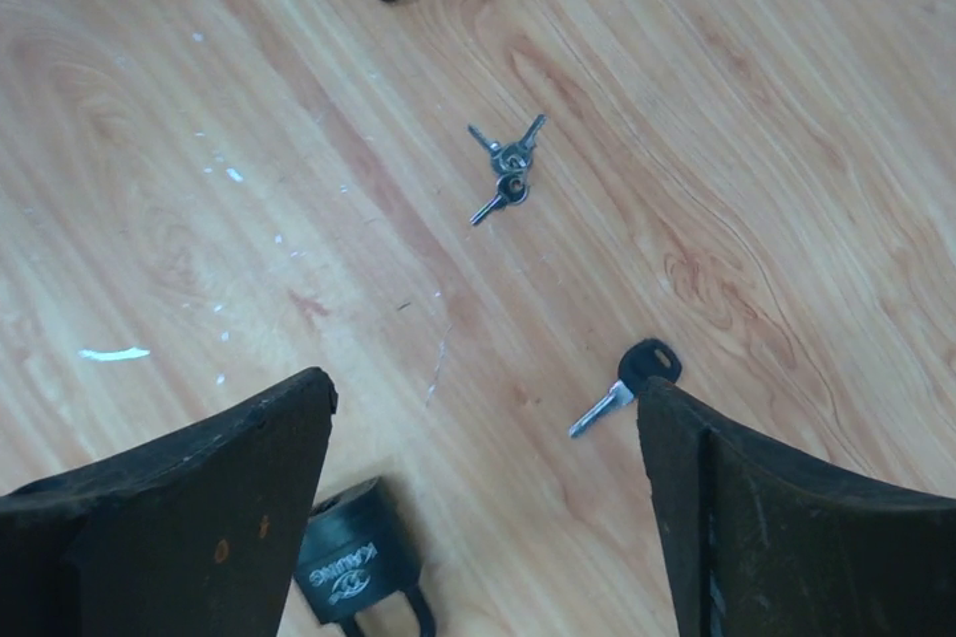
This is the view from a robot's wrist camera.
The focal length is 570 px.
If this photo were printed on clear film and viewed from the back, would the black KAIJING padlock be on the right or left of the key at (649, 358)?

right

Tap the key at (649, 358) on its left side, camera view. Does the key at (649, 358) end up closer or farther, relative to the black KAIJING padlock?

farther

